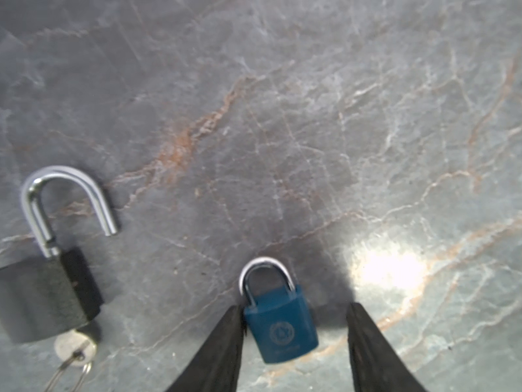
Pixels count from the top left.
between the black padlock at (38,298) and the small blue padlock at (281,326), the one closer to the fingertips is the small blue padlock.
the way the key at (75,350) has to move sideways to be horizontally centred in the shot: right.
